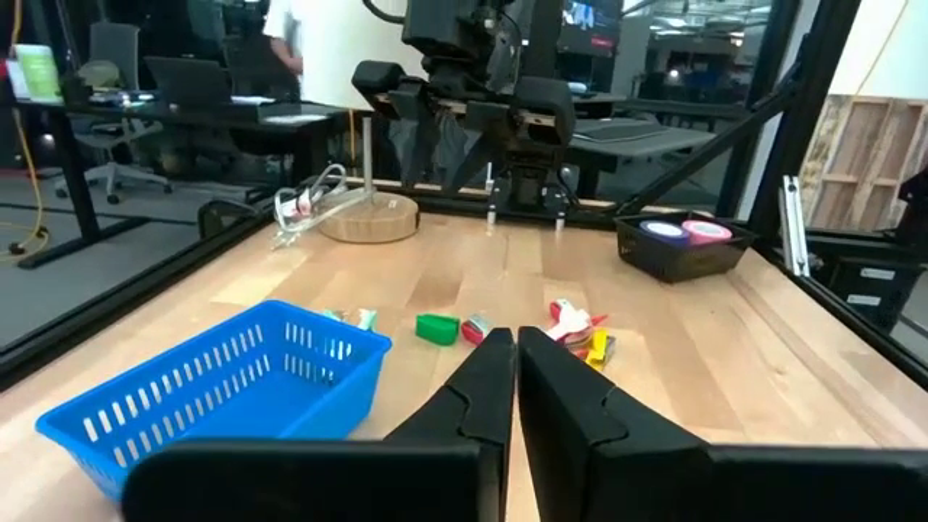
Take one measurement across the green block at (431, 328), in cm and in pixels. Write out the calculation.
Actual size ≈ 3.8 cm
Opposite edges: (417, 327), (457, 332)
Size in the image = √((457 − 417)² + (332 − 327)²) = 40 px
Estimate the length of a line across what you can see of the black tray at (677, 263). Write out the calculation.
Actual size ≈ 17.0 cm
Opposite edges: (620, 251), (751, 241)
Size in the image = √((751 − 620)² + (251 − 241)²) = 131 px
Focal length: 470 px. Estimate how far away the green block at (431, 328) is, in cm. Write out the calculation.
Depth = focal length × actual size ÷ size in the image = 470 × 3.8 ÷ 40 = 44.6 cm
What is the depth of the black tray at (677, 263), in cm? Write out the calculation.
Depth = focal length × actual size ÷ size in the image = 470 × 17.0 ÷ 131 = 61.0 cm
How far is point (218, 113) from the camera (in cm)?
208.6
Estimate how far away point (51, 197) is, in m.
3.02
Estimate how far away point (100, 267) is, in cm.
228.7
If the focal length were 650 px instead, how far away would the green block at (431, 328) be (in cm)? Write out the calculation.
Depth = focal length × actual size ÷ size in the image = 650 × 3.8 ÷ 40 = 61.8 cm
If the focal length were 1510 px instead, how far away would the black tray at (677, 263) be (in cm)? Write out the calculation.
Depth = focal length × actual size ÷ size in the image = 1510 × 17.0 ÷ 131 = 196.0 cm
